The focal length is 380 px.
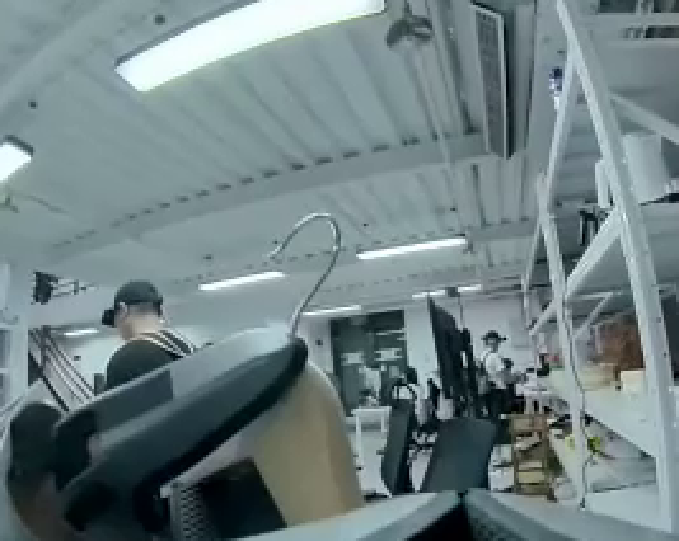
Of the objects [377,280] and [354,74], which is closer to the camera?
[354,74]

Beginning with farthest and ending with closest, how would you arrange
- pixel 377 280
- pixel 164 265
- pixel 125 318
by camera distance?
pixel 164 265 → pixel 377 280 → pixel 125 318

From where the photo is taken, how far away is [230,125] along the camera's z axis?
2.677m

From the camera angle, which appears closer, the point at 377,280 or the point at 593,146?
the point at 593,146

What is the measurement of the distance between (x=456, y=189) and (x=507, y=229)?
2.992ft

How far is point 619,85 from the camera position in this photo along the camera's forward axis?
79.0cm

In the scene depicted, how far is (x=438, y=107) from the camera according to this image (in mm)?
2467

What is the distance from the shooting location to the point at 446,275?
13.103 ft

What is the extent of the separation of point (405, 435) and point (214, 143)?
236.9 centimetres

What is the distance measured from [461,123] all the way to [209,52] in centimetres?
175.7

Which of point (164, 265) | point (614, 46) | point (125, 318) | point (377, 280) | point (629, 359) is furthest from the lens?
point (164, 265)

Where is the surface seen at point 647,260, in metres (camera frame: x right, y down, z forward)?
(0.514, -0.030, 0.518)

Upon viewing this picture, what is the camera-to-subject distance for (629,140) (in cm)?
76.0

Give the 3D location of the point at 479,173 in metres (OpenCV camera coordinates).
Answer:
(1.189, -0.879, 3.217)

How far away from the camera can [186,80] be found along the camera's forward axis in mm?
2221

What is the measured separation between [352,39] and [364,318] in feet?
9.656

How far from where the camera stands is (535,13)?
137.4 centimetres

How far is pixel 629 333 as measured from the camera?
0.952 m

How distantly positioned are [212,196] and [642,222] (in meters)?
3.500

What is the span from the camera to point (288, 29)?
1.474 metres

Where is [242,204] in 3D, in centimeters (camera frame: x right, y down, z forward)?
(-83.0, -56.2, 342.7)

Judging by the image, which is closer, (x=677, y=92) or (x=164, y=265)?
(x=677, y=92)

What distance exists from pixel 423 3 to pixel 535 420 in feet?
9.727
